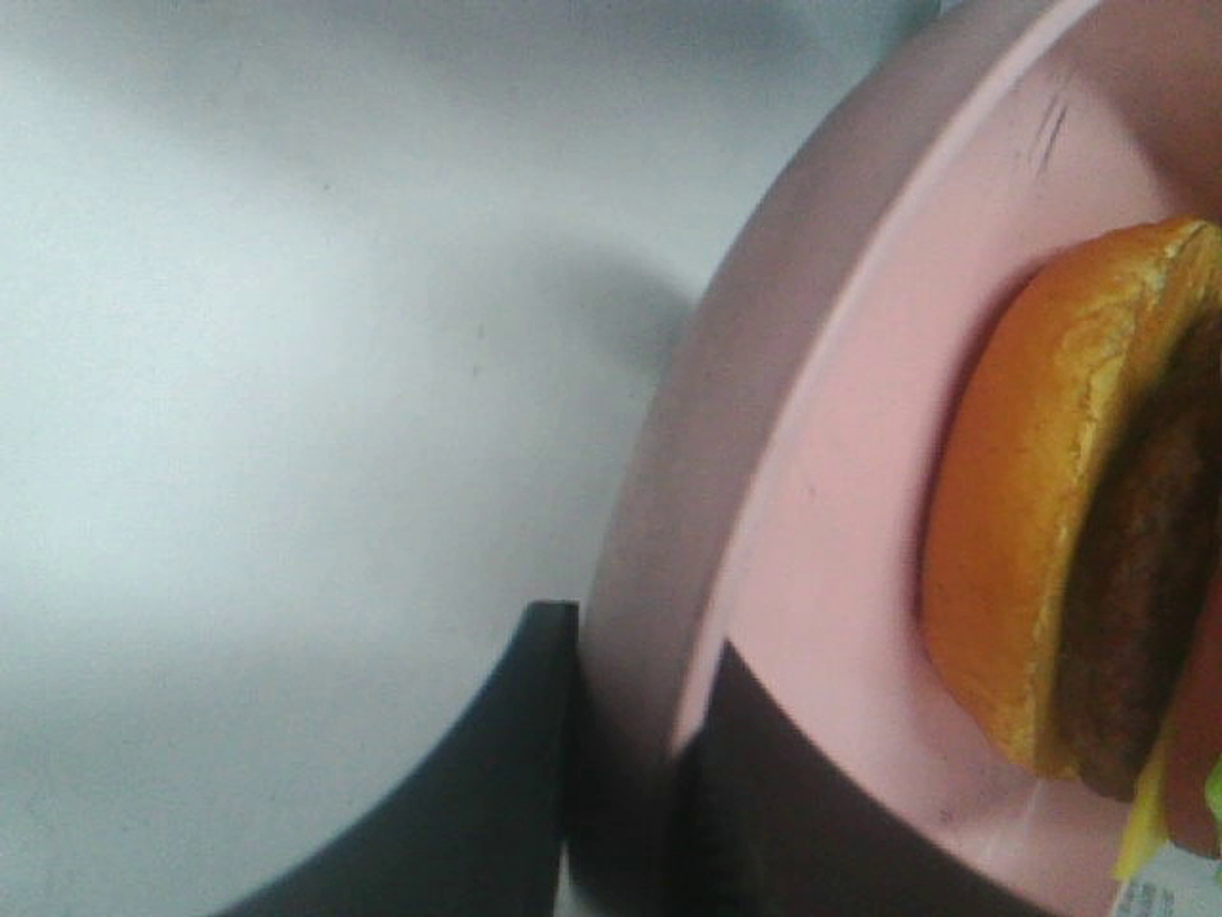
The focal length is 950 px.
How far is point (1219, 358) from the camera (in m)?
0.144
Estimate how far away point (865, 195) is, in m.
0.087
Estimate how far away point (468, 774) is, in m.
0.078
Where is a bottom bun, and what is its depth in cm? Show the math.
Pixel: (1032, 516)
Endpoints: (976, 719), (1126, 227)
Size in pixels = √((1126 - 976)² + (719 - 227)²) = 514 px
Real size ≈ 8.2 cm
Depth = focal length · real size / size in pixels = 950 · 8.2 / 514 = 15.2 cm
